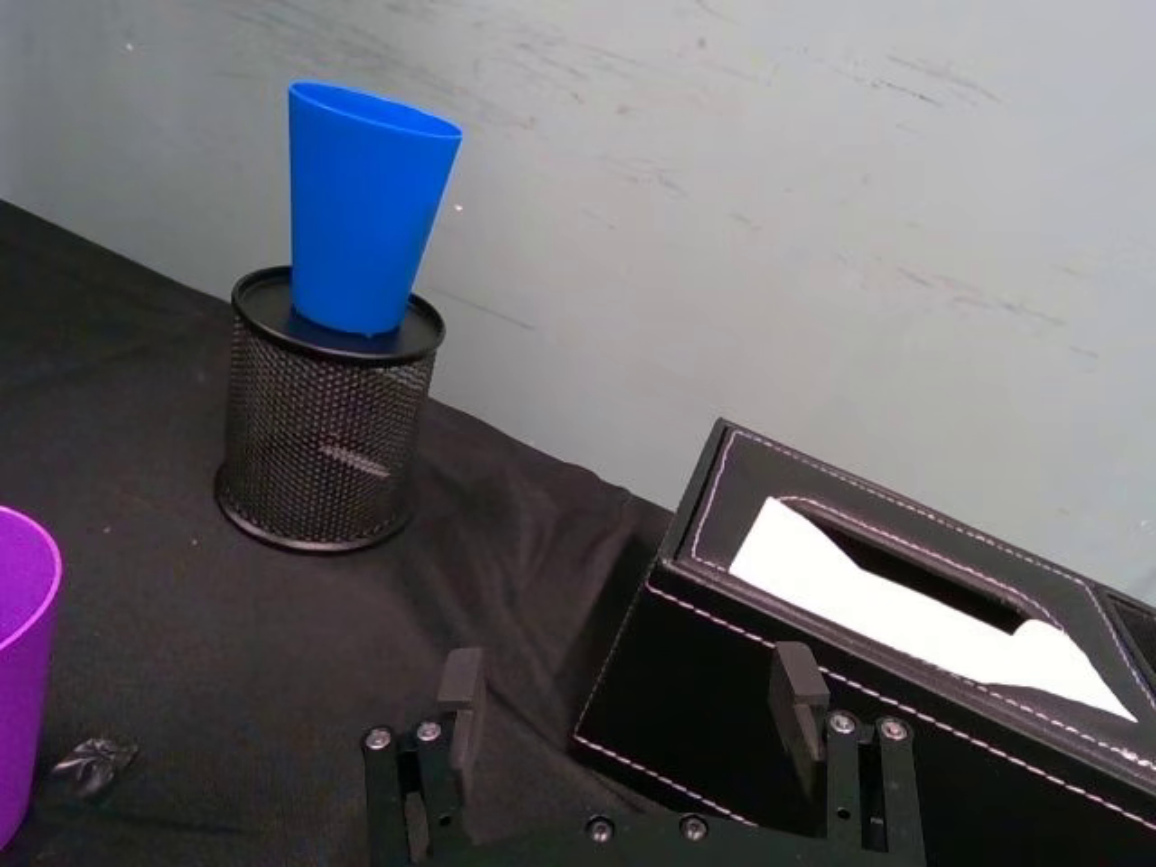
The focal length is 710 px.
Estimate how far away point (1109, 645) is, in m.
0.255
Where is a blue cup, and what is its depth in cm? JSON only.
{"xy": [371, 158], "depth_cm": 24.0}
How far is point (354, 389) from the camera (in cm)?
26.7
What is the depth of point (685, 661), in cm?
22.2
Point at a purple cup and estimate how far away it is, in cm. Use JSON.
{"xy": [29, 555], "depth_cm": 17.2}
